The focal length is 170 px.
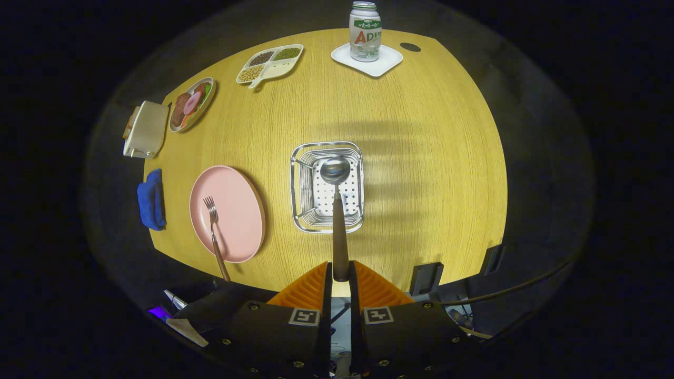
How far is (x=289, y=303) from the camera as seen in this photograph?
7.6 cm

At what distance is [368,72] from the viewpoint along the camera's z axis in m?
0.242

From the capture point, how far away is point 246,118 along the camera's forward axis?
274 mm

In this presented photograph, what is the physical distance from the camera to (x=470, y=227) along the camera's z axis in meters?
0.247

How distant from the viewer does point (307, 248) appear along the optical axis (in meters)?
0.272

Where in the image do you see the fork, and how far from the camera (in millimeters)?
(213, 231), 268 millimeters

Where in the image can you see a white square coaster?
(387,60)

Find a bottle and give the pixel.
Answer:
(365, 31)

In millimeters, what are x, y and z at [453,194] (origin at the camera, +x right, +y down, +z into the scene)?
(195, 3, 249)

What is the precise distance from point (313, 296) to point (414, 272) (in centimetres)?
23.7

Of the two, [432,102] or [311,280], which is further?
[432,102]

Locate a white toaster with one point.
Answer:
(145, 129)

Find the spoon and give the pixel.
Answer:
(337, 210)

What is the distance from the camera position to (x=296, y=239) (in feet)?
0.898

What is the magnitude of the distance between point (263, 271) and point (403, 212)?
295 millimetres

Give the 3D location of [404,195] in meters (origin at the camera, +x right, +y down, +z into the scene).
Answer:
(0.099, 0.005, 0.256)

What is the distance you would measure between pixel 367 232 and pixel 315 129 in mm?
214

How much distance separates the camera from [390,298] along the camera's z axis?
81 mm

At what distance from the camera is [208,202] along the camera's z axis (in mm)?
277

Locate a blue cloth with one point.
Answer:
(151, 199)

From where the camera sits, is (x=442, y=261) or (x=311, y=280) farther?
(x=442, y=261)

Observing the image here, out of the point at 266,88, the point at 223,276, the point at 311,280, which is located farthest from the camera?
the point at 266,88

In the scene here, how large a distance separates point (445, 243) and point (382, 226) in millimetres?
130
